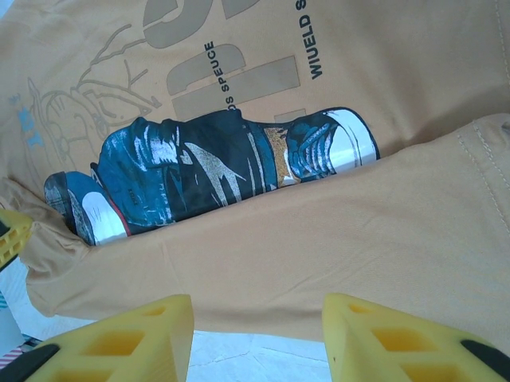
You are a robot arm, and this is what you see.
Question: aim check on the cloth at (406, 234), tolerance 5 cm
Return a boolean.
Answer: False

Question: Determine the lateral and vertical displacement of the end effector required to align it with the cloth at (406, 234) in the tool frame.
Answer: 8.3 cm to the right, 2.4 cm down

